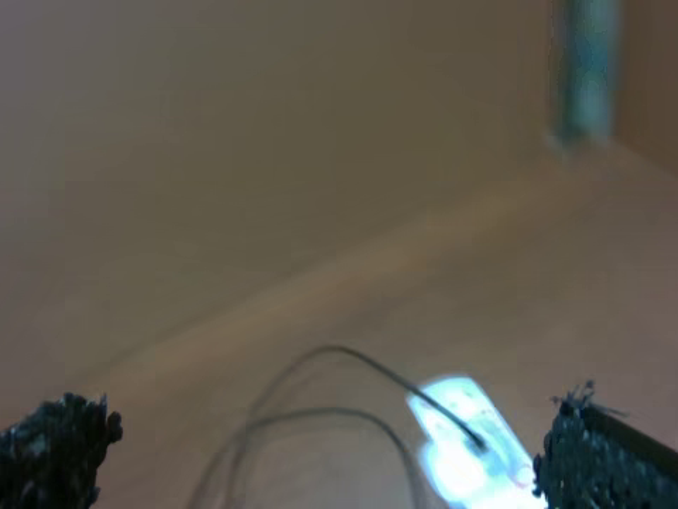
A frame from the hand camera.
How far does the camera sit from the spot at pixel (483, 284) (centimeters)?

That's 52.8cm.

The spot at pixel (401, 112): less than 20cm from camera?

Nope.

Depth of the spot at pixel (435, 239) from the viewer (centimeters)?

I'd say 59.7cm.

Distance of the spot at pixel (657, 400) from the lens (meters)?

0.392m.

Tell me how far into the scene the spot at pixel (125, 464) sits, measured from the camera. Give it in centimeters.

The depth is 51.7cm.

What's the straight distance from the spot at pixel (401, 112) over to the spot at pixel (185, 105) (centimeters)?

It's about 24.5cm.

